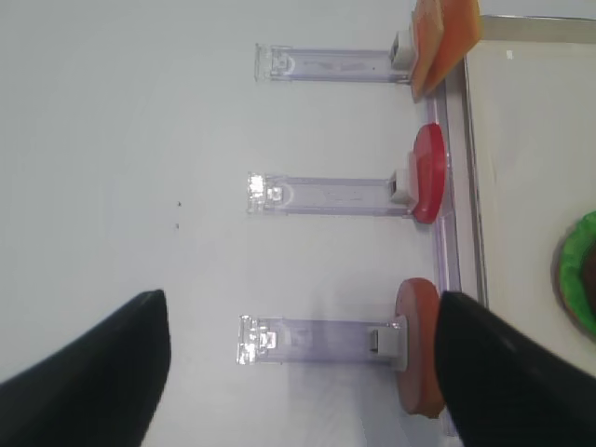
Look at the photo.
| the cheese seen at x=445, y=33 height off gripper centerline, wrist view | 62 millimeters up. |
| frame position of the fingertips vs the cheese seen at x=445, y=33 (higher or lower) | Lower. |
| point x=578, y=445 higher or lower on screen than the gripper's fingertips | Lower. |
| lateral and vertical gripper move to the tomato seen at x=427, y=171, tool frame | 100 millimeters to the right, then 35 millimeters down. |
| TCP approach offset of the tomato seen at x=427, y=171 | 232 millimeters. |
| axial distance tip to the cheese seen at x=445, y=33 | 309 millimeters. |
